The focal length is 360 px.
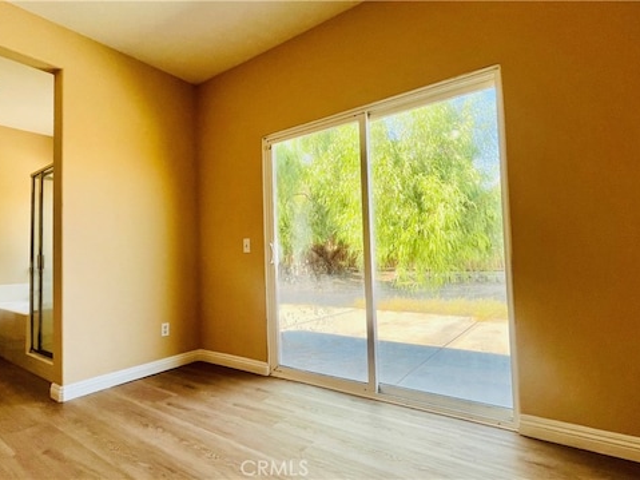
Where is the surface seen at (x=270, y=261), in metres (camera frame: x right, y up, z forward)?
(-0.42, -0.18, 3.02)

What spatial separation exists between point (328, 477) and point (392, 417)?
71cm

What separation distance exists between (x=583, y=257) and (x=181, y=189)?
3.15 metres

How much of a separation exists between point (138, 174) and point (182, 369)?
1763mm

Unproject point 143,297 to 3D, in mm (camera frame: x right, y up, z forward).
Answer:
(-1528, -498, 3035)

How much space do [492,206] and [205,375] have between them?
2.55m

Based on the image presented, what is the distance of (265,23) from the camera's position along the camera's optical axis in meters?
2.68

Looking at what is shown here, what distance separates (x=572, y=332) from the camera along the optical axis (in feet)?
5.96

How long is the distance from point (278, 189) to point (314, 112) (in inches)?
27.4

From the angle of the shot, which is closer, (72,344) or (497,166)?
(497,166)

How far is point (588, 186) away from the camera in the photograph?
5.88 feet

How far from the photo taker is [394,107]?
2432mm

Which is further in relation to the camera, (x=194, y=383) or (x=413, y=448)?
(x=194, y=383)

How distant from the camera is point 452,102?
2242mm

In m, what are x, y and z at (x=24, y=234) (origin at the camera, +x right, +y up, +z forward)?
(-3.69, 0.07, 4.34)

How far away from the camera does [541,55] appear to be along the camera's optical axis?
1909 millimetres

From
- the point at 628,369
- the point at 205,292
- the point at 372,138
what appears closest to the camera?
the point at 628,369

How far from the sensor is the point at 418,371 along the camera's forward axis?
2.43 metres

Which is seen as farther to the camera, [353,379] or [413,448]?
[353,379]

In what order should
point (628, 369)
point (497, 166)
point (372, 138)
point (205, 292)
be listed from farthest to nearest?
point (205, 292), point (372, 138), point (497, 166), point (628, 369)

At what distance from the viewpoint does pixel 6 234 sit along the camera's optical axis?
4210 mm

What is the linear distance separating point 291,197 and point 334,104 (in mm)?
799

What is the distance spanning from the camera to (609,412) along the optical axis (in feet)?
5.66
